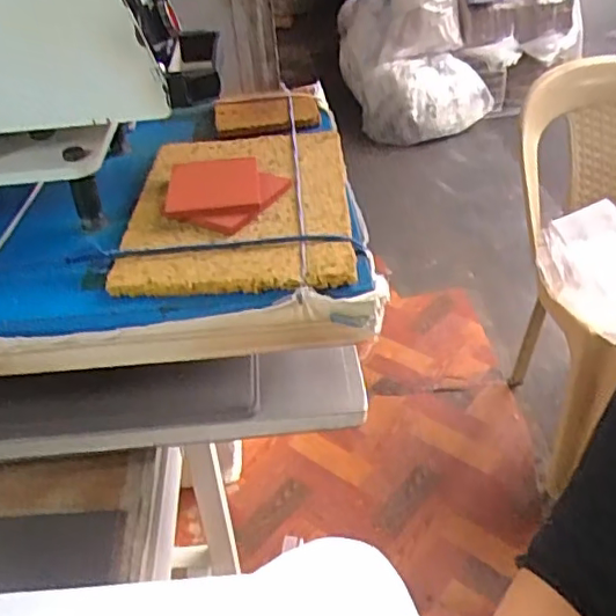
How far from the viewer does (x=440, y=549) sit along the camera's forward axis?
1486 mm

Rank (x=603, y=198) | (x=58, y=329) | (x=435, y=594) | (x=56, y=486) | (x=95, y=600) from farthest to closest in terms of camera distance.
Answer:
(x=603, y=198)
(x=435, y=594)
(x=56, y=486)
(x=58, y=329)
(x=95, y=600)

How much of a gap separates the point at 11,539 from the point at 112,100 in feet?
1.311

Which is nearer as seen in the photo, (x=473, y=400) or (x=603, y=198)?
(x=603, y=198)

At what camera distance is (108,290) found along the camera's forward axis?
47.9 centimetres

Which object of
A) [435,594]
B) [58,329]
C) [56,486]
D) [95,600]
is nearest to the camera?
[95,600]

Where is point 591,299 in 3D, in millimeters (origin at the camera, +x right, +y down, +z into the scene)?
(597, -19, 1419)

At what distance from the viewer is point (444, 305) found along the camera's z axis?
2.227 metres

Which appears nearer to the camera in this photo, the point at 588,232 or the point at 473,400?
the point at 588,232

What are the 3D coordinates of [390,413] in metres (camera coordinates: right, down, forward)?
(0.220, 0.283, 1.783)

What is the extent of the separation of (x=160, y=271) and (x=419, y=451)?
1.348 meters

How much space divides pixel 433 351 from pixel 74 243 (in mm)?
1597

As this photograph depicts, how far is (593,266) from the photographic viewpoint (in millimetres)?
1461

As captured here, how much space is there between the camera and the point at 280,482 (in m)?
1.624

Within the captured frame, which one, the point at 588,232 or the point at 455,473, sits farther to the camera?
the point at 455,473

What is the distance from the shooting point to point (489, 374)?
6.294ft

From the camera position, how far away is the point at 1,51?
0.473 m

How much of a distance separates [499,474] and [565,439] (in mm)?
257

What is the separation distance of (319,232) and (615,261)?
1.156 m

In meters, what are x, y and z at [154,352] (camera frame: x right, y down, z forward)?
(-0.116, 0.034, 0.493)

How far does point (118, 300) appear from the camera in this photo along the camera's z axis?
18.77 inches

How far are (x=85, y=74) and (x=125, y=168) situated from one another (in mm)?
208

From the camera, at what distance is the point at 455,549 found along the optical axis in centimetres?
149.4
